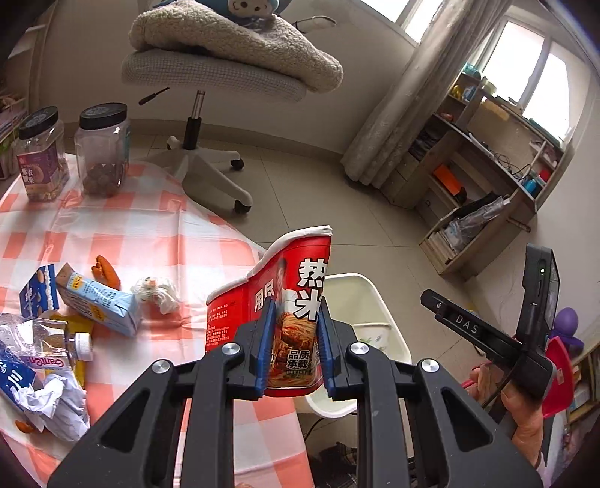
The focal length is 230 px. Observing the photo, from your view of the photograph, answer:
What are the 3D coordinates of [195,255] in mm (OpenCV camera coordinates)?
(-151, 11, 327)

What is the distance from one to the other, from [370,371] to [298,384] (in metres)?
0.05

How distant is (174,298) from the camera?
0.24 meters

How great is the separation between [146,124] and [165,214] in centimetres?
100.3

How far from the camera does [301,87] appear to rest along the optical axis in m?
0.48

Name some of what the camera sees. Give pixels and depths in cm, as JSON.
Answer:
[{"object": "noodle cup", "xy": [285, 319], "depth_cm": 10.2}, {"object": "table", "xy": [150, 233], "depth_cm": 31.7}]

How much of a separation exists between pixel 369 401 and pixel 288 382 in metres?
0.06

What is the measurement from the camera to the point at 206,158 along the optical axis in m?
0.78

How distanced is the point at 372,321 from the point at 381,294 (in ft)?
1.51

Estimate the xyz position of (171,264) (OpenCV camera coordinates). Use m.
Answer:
(-0.180, 0.022, 0.301)

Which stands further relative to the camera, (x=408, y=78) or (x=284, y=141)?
(x=284, y=141)

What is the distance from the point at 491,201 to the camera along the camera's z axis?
0.85 metres

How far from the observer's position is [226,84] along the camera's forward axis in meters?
0.37

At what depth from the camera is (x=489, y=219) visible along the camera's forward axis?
0.85 metres

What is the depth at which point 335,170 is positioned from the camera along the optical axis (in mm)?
1466

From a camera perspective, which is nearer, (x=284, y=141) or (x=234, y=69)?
(x=234, y=69)

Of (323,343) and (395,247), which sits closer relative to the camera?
(323,343)

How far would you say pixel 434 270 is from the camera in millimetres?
1161
